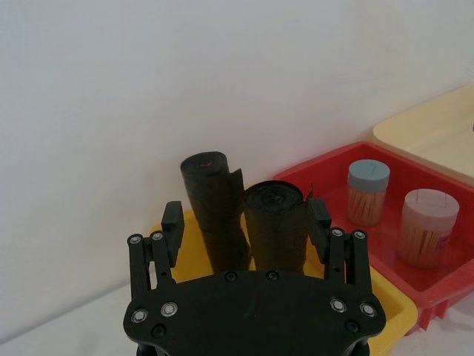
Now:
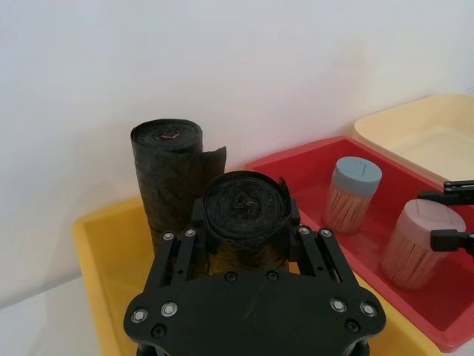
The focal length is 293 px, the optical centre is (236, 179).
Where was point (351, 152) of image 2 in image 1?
[369, 154]
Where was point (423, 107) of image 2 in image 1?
[451, 100]
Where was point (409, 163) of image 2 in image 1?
[420, 158]
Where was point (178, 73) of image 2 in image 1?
[210, 117]
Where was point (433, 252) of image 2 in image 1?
[432, 233]
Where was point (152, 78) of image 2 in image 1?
[192, 124]
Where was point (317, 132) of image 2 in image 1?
[337, 140]
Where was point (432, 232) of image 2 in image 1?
[427, 216]
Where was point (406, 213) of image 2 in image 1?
[407, 203]
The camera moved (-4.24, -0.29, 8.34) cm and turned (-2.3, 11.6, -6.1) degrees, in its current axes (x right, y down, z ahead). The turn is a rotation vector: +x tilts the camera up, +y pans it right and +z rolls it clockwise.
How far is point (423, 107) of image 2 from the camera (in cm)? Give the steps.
In image 1: (451, 100)
Lens distortion: small
With the camera's turn undone = (451, 100) rotated by (2.3, -11.6, 6.1) degrees = (379, 115)
Shift in x = 379 - 423 = -44 px
Pixels from centre = 379 - 236 = 143 px
Depth = (focal length * move right - pixels from centre * move ahead) / shift = (293 * (-4.24) - 143 * 8.34) / (-44) = (-1242.32 - 1192.62) / (-44) = -2434.94 / (-44) = 55.3 cm
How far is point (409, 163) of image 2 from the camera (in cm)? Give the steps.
In image 1: (420, 158)
Lens distortion: small
With the camera's turn undone = (420, 158) rotated by (2.3, -11.6, 6.1) degrees = (348, 164)
Shift in x = 348 - 409 = -61 px
Pixels from centre = 348 - 236 = 112 px
Depth = (focal length * move right - pixels from centre * move ahead) / shift = (293 * (-4.24) - 112 * 8.34) / (-61) = (-1242.32 - 934.08) / (-61) = -2176.4 / (-61) = 35.7 cm
